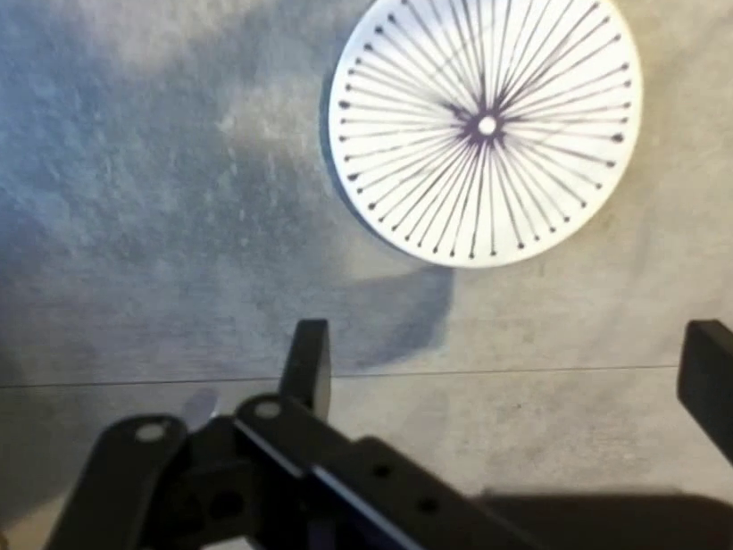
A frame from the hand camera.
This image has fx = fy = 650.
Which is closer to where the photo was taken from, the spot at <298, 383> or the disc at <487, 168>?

The spot at <298, 383>

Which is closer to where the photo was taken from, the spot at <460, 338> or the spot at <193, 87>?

The spot at <193, 87>

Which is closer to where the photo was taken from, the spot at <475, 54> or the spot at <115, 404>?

The spot at <475, 54>

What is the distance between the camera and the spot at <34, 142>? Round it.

0.23 meters

